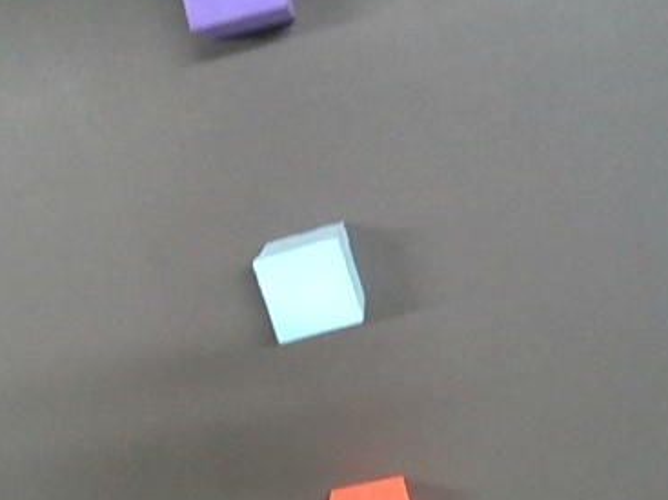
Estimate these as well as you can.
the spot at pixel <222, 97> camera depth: 50.4cm
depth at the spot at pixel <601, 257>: 51.3cm
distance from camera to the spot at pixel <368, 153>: 50.7cm
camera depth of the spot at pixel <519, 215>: 51.0cm
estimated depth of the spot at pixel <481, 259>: 51.7cm
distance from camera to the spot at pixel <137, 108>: 50.7cm
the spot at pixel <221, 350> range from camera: 53.8cm
